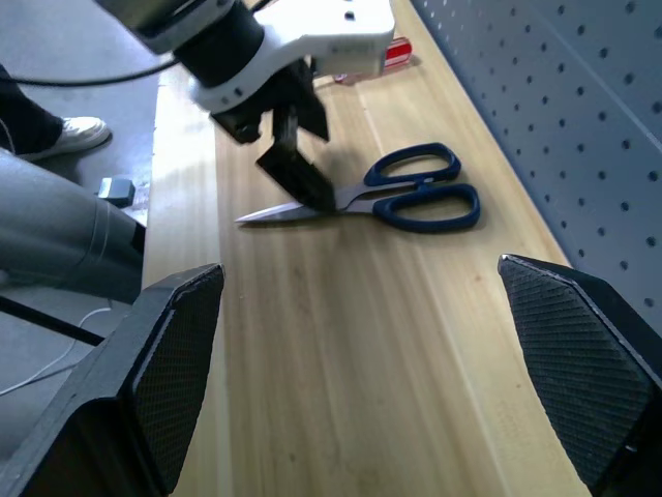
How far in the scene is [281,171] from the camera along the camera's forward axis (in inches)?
10.14

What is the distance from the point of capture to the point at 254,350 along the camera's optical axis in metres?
0.247

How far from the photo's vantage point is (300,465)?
0.697ft

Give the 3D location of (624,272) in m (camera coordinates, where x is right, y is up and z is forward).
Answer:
(0.190, -0.016, 0.253)

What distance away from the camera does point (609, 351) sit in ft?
0.213

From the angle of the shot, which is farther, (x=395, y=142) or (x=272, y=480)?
(x=395, y=142)

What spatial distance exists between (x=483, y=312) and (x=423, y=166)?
0.130 meters

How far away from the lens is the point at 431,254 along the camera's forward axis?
28.1cm

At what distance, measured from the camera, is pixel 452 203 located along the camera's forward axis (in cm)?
30.2

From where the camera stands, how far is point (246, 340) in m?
0.251

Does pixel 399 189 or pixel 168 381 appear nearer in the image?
pixel 168 381

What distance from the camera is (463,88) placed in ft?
1.341

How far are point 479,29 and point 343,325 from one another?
11.95 inches

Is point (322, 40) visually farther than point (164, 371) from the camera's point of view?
Yes

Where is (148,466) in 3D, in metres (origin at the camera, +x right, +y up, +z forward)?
(-0.029, -0.035, 0.064)

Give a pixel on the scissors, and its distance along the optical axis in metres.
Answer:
(414,203), 0.302 metres

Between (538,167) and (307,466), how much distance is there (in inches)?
10.85

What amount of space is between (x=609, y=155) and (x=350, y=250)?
173 mm
